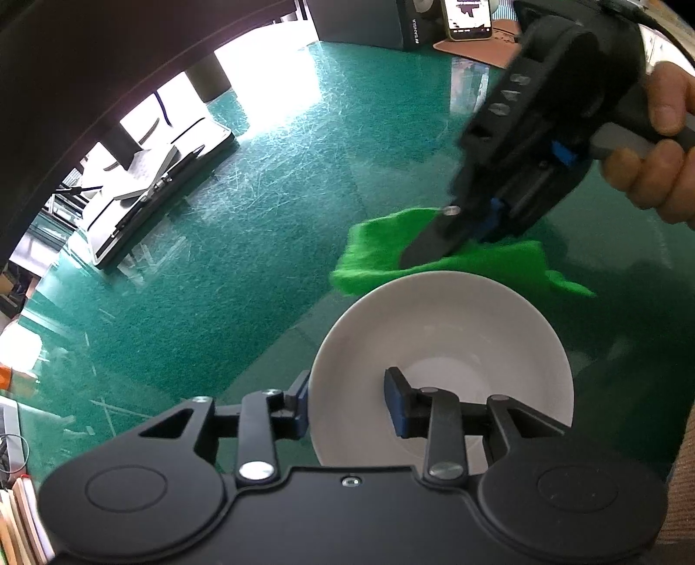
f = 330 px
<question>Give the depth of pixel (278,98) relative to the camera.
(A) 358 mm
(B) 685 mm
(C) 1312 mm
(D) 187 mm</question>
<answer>(A) 358 mm</answer>
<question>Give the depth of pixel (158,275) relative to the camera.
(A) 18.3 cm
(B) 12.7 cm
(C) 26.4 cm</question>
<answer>(C) 26.4 cm</answer>
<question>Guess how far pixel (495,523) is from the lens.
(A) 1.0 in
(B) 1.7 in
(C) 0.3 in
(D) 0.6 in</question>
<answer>(B) 1.7 in</answer>
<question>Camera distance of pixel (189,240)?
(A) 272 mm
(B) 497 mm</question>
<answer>(A) 272 mm</answer>
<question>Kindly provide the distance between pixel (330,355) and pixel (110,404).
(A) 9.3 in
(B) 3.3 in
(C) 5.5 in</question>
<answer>(A) 9.3 in</answer>
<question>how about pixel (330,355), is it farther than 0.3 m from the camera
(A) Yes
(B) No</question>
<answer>(B) No</answer>
